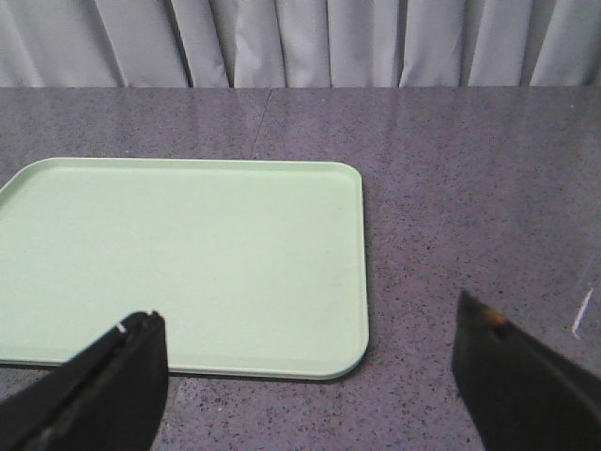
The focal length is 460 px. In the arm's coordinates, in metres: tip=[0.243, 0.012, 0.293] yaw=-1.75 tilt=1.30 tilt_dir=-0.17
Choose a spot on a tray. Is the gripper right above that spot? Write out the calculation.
Tray: pixel (245, 251)
Where the gripper would land: below the image
Error right in the image ~ -0.063 m
Error up in the image ~ 0.240 m
Image right, in the arm's axes = (cos(yaw), sin(yaw)) = (cos(-1.75), sin(-1.75)) = (-0.178, -0.984)
Image up, in the arm's axes = (-sin(yaw), cos(yaw)) = (0.984, -0.178)
Move = error right * image right + error up * image up = -0.063 * (-0.178, -0.984) + 0.240 * (0.984, -0.178) = (0.247, 0.019) m
New position = tip + move = (0.243, 0.012) + (0.247, 0.019) = (0.490, 0.031) m
Length of the move = sqrt(0.247**2 + 0.019**2) = 0.248 m
Lined up (within 0.02 m)? 0.248 >= 0.02, so no
